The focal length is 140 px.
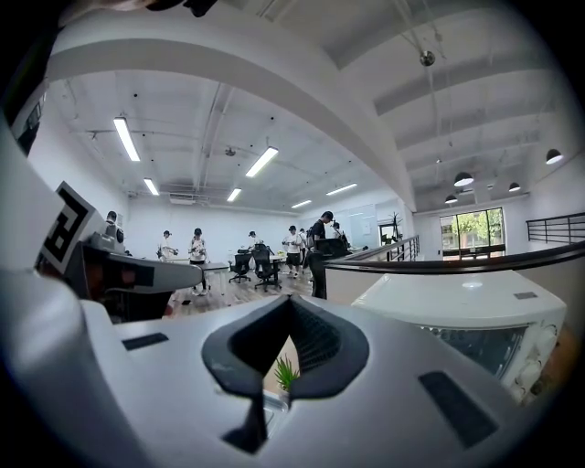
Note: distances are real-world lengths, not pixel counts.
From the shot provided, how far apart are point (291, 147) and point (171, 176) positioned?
378.1cm

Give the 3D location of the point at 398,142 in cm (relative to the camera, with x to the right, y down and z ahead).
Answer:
(279.7, -226.0, 272.4)

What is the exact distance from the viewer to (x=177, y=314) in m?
1.63

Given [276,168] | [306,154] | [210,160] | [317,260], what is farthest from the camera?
[276,168]

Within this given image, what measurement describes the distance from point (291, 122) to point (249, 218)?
3820mm

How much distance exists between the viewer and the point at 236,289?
308.2 cm

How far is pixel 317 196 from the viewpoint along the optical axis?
5.69 meters

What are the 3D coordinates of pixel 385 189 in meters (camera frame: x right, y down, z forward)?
(3.211, -1.315, 4.099)

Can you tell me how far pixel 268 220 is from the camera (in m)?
5.56

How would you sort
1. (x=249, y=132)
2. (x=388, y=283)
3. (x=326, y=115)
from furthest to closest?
(x=249, y=132) > (x=326, y=115) > (x=388, y=283)

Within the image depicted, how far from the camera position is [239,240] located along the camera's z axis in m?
5.01

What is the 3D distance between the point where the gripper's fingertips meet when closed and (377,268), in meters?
0.63

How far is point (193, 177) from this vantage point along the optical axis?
12.288ft

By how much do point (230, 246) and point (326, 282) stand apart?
475.7 cm

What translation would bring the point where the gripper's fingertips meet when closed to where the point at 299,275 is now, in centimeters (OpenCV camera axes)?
(24.0, 143.0, 401.2)

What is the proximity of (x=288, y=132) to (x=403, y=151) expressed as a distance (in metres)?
3.11

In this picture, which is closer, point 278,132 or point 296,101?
point 296,101

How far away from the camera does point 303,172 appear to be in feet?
14.84

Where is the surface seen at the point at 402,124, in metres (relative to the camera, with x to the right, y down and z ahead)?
(2.534, -2.361, 2.170)

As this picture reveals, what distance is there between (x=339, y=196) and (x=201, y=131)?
5.01 meters

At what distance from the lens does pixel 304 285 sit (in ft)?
10.35

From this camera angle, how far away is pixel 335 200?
5439mm

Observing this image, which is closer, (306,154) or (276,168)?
(306,154)

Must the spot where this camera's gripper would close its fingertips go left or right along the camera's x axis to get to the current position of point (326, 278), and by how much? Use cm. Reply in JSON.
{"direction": "right", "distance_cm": 21.5}

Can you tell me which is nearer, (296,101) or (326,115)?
(296,101)

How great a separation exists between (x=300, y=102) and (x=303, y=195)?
503.2cm

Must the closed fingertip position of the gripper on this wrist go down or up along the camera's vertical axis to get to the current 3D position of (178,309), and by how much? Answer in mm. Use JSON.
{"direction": "down", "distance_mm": 1392}
